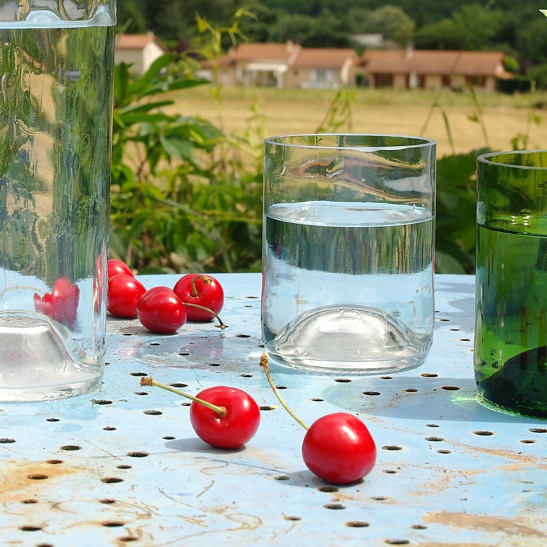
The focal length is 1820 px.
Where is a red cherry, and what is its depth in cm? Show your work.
Location: (339, 448)
Edge pixels: (308, 428), (371, 470)
Size in the image = sqrt((371 - 308)**2 + (470 - 428)**2) = 76 px
True size ~ 2.6 cm
Distance from the camera = focal length * true size / size in the image = 1820 * 2.6 / 76 = 62.3 cm
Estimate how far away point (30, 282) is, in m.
0.737
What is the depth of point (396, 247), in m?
0.741
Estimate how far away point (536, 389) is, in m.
0.688
